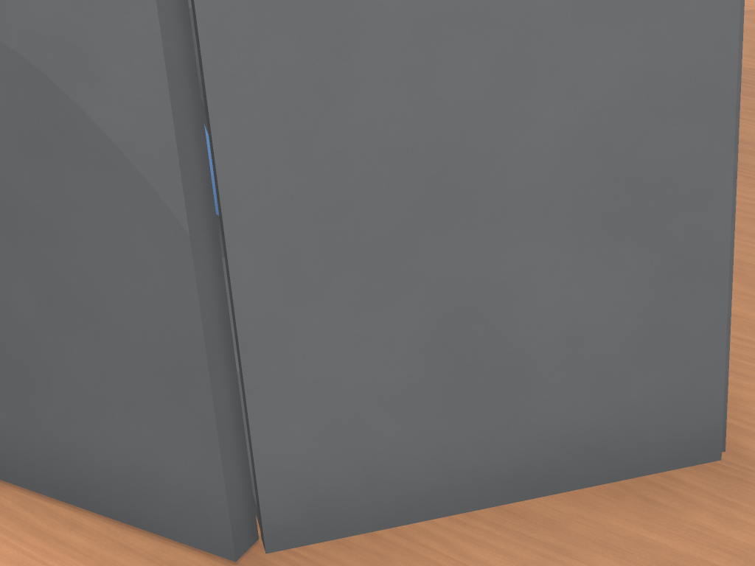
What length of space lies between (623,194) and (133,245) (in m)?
0.159

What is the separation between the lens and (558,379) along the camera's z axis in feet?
1.863

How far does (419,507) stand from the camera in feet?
1.902

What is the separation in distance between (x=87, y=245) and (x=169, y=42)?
8.6cm

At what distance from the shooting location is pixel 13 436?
0.600 m

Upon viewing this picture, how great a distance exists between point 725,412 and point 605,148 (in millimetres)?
125

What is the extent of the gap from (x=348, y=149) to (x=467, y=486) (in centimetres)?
13.9

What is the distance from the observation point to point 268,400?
54.4 centimetres

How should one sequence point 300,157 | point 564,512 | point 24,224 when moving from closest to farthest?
point 300,157 → point 24,224 → point 564,512

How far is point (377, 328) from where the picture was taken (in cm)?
54.1

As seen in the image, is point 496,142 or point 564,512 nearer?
point 496,142

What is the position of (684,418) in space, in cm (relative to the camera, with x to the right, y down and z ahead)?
(10.9, 4.8, 58.9)

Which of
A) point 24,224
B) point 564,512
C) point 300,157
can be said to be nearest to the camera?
point 300,157

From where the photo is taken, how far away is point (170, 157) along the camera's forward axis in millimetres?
492

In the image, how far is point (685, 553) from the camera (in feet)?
1.831

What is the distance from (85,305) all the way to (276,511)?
9.6cm

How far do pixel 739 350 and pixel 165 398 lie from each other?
0.247 m

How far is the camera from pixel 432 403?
1.837 feet

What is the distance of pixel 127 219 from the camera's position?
1.688ft

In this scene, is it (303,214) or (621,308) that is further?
(621,308)

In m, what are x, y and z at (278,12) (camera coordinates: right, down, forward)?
(-0.029, -0.079, 0.482)

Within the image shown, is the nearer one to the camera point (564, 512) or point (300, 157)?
point (300, 157)

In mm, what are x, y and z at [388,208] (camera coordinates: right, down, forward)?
(3, -24, 521)
